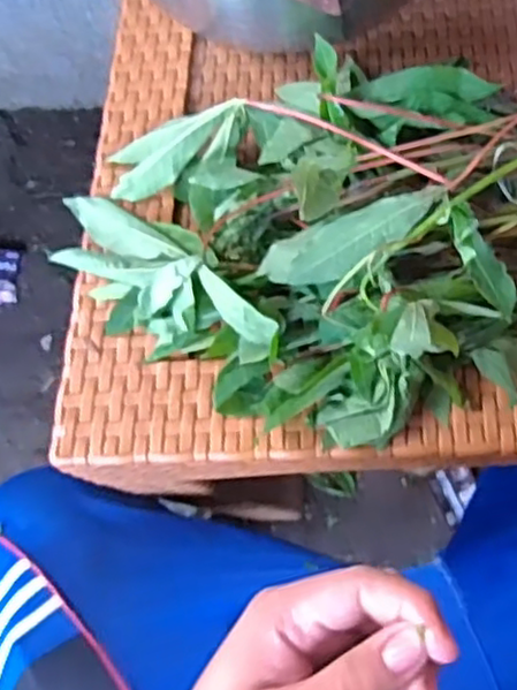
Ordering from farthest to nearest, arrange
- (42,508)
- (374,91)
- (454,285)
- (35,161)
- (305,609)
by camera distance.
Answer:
(35,161), (42,508), (374,91), (454,285), (305,609)

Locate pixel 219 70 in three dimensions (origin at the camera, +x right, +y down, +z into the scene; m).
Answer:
(-0.030, -0.210, 0.557)

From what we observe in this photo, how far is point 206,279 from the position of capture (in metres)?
0.45

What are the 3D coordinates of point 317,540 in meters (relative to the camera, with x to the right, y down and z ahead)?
(0.091, 0.273, 1.135)

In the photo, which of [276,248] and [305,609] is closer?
[305,609]

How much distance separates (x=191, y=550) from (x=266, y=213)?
0.26 metres

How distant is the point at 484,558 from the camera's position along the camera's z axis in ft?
1.85

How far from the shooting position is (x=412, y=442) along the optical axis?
44.7 cm

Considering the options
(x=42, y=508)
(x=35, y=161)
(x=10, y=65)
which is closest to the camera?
(x=42, y=508)

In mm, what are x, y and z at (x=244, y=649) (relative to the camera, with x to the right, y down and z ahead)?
(-3, 121, 334)

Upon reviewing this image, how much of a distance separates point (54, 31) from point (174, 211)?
34.50 inches

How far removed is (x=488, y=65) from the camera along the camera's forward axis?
0.52m

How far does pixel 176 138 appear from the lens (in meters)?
0.50

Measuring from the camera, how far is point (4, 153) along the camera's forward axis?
4.751 ft

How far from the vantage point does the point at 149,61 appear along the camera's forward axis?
560mm

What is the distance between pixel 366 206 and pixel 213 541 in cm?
29.5

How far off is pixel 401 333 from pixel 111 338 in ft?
0.64

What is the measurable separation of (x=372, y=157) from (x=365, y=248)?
0.06m

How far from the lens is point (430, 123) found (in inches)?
18.36

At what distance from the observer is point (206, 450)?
0.47 metres

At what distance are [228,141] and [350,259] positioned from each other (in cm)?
12.3

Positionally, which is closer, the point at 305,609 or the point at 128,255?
the point at 305,609
